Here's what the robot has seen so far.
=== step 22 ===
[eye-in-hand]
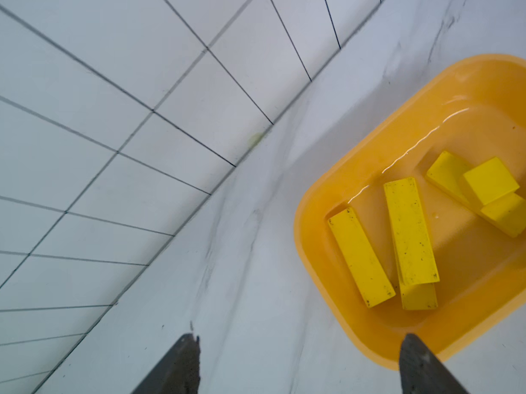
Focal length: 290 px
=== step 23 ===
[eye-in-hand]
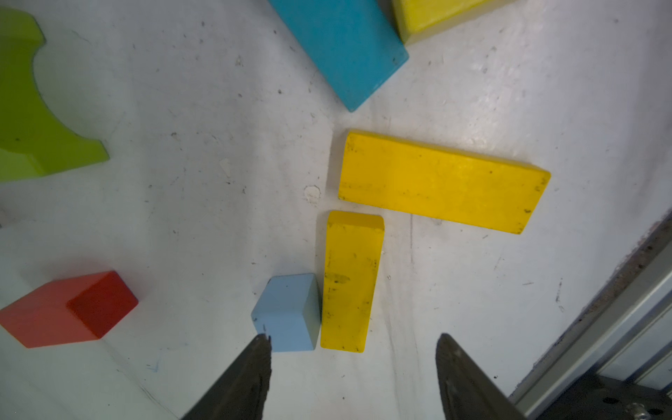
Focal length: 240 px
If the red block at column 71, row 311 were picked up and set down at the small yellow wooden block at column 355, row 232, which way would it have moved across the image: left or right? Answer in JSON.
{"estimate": "right"}
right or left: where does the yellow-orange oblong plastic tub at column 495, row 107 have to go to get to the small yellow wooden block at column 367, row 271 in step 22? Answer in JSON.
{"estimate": "left"}
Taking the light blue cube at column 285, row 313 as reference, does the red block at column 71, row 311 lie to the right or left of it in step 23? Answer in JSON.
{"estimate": "left"}
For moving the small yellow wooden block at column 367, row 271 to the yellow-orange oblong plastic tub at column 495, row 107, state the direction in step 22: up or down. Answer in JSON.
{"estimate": "up"}
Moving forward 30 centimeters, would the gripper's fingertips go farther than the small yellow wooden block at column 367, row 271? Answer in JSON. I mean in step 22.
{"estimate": true}
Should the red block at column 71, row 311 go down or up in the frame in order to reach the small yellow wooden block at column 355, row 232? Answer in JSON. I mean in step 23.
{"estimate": "up"}
